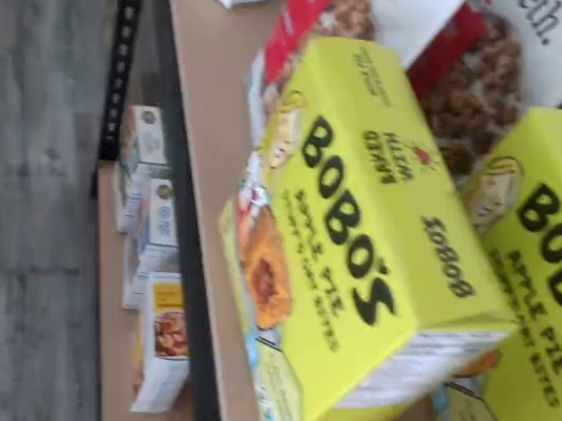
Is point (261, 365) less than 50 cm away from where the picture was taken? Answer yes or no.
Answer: Yes
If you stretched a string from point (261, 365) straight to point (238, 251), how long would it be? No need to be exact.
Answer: The distance is about 7 cm.
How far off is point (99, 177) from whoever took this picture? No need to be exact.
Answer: 121 cm, roughly.
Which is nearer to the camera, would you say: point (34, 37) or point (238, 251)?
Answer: Point (238, 251) is in front.
